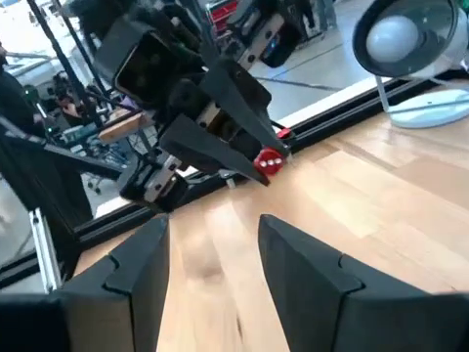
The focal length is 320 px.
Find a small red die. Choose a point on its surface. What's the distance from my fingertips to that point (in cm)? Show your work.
Where the fingertips would meet: at (219, 229), depth ≈ 10.9 cm
Small red die: at (270, 162), depth ≈ 18.0 cm
Ahead = object depth - fingertip depth = 18.0 - 10.9 = 7.1 cm
Right of the fingertips ≈ 3.6 cm
Down from the fingertips ≈ -2.5 cm
Total distance = √(ahead² + right² + down²) = √(7.1² + 3.6² + (-2.5)²) = 8.3 cm
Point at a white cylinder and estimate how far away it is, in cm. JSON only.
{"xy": [409, 39], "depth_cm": 39.1}
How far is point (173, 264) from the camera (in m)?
0.418
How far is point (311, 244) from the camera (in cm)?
8.1
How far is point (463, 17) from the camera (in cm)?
35.7
